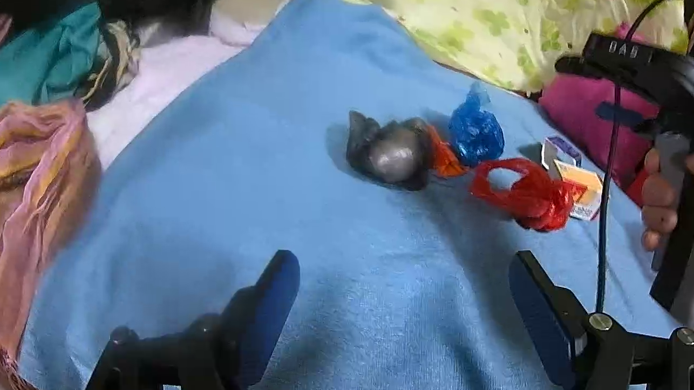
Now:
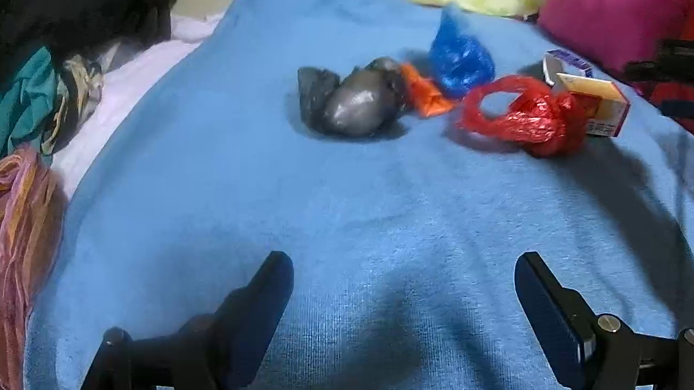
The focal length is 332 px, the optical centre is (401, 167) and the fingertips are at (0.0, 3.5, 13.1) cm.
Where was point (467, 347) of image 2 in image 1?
[464, 362]
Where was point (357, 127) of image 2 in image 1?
[392, 176]
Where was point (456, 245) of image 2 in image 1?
[462, 285]
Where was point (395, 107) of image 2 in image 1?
[422, 164]
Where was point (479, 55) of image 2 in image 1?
[495, 133]
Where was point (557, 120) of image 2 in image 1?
[549, 201]
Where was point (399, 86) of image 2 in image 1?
[427, 147]
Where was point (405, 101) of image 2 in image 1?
[428, 160]
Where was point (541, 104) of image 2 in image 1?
[539, 186]
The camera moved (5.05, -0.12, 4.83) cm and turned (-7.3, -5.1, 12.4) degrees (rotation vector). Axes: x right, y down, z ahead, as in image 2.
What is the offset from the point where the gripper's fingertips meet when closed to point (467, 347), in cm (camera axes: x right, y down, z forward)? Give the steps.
Same point in image 1: (464, 362)
Lens distortion: too large to triangulate
Estimated depth ≈ 15.5 cm
Right of the camera ≈ 3.5 cm
Down from the camera ≈ 9.5 cm
Offset = (right, down, depth) − fingertips = (3.5, 9.5, 15.5) − (0.0, 3.5, 13.1) = (3.5, 6.0, 2.4) cm
Between the fingers? no
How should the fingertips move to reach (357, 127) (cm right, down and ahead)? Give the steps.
Same point in image 1: (392, 176)
Lens distortion: small
Corrected for the turn = (392, 176) rotated by (7.3, 5.1, -12.4) degrees = (419, 132)
Shift in x = 419 − 357 = 62 px
Pixels from centre = 419 − 401 = 18 px
Depth = (focal length × move right − pixels from centre × move ahead) / shift = (332 × 5.05 − 18 × 4.83) / 62 = (1676.6 − 86.94) / 62 = 1589.66 / 62 = 25.6 cm
Right of the camera = (x − centre x) × depth / focal length = (357 − 401) × 25.6 / 332 = -3.4 cm
Down from the camera = (y − centre y) × depth / focal length = (127 − 167) × 25.6 / 332 = -3.1 cm
Offset = (right, down, depth) − fingertips = (-3.4, -3.1, 25.6) − (0.0, 3.5, 13.1) = (-3.4, -6.6, 12.5) cm
Between the fingers? no
